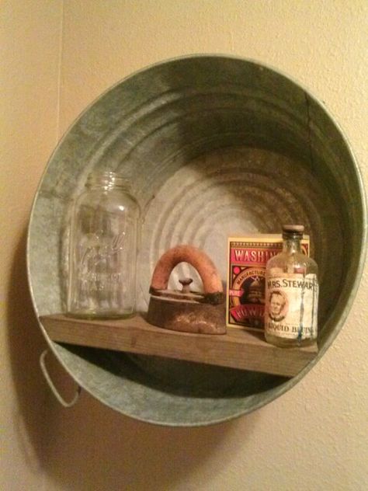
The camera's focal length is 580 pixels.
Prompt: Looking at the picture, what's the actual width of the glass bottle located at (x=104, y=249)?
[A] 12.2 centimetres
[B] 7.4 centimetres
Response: A

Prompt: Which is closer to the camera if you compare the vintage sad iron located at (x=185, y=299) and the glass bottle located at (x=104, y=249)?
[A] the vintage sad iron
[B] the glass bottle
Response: A

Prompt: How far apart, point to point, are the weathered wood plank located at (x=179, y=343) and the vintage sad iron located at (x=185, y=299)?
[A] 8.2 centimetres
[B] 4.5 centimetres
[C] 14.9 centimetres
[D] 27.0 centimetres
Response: A

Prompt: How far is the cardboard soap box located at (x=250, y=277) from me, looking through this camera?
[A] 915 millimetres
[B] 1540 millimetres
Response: A

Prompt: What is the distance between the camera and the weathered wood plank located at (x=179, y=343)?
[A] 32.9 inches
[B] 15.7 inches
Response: A

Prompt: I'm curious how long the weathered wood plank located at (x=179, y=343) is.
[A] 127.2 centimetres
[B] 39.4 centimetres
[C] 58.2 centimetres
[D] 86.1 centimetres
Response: B

